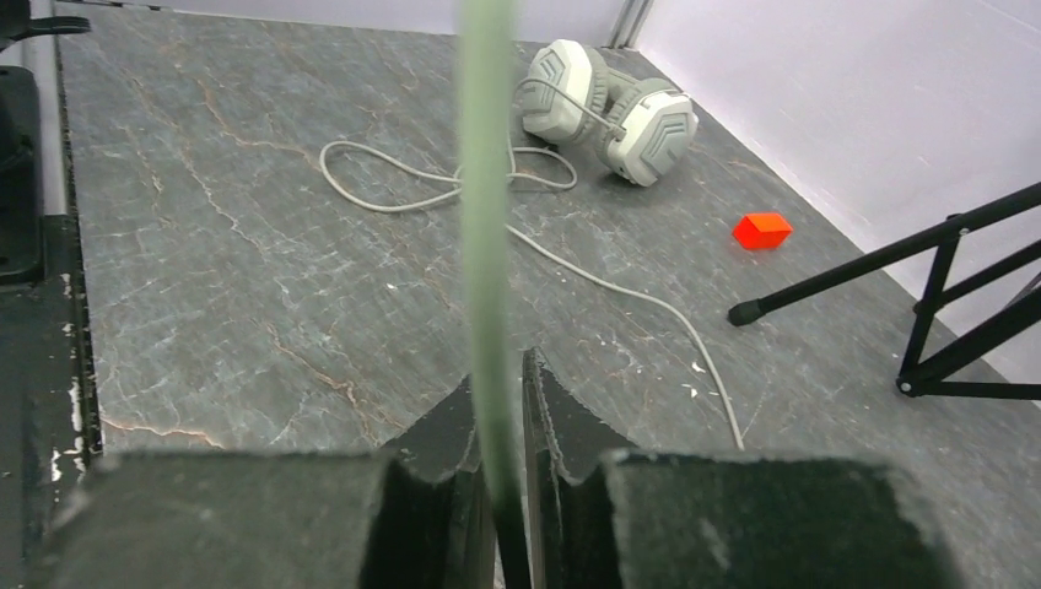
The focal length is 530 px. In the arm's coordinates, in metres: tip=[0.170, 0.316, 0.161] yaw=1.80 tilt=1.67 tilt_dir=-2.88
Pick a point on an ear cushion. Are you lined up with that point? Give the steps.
Ear cushion: at (652, 85)
Spot straight below the gripper: (415, 544)
Error right in the image ≈ 0.139 m
Error up in the image ≈ 0.372 m
Image right, in the arm's axes = (cos(yaw), sin(yaw)) = (cos(1.80), sin(1.80)) = (-0.227, 0.974)
Image up, in the arm's axes = (-sin(yaw), cos(yaw)) = (-0.974, -0.227)
Move = error right × image right + error up × image up = 0.139 × (-0.227, 0.974) + 0.372 × (-0.974, -0.227) = (-0.394, 0.051) m
New position = tip + move = (0.170, 0.316) + (-0.394, 0.051) = (-0.224, 0.367) m
Length of the move = √((-0.394)² + 0.051²) = 0.397 m
Lined up (within 0.02 m)? 0.397 ≥ 0.02, so no
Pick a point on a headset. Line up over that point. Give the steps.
Headset: at (641, 135)
Spot straight below the gripper: (415, 544)
Error right in the image ≈ 0.135 m
Error up in the image ≈ 0.326 m
Image right, in the arm's axes = (cos(yaw), sin(yaw)) = (cos(1.80), sin(1.80)) = (-0.227, 0.974)
Image up, in the arm's axes = (-sin(yaw), cos(yaw)) = (-0.974, -0.227)
Move = error right × image right + error up × image up = 0.135 × (-0.227, 0.974) + 0.326 × (-0.974, -0.227) = (-0.348, 0.057) m
New position = tip + move = (0.170, 0.316) + (-0.348, 0.057) = (-0.178, 0.373) m
Length of the move = √((-0.348)² + 0.057²) = 0.353 m
Lined up before the move (within 0.02 m)? 0.353 ≥ 0.02, so no
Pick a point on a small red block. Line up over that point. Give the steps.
Small red block: at (760, 232)
Spot straight below the gripper: (415, 544)
Error right in the image ≈ 0.285 m
Error up in the image ≈ 0.312 m
Image right, in the arm's axes = (cos(yaw), sin(yaw)) = (cos(1.80), sin(1.80)) = (-0.227, 0.974)
Image up, in the arm's axes = (-sin(yaw), cos(yaw)) = (-0.974, -0.227)
Move = error right × image right + error up × image up = 0.285 × (-0.227, 0.974) + 0.312 × (-0.974, -0.227) = (-0.369, 0.207) m
New position = tip + move = (0.170, 0.316) + (-0.369, 0.207) = (-0.199, 0.523) m
Length of the move = √((-0.369)² + 0.207²) = 0.423 m
Lined up before the move (within 0.02 m)? 0.423 ≥ 0.02, so no
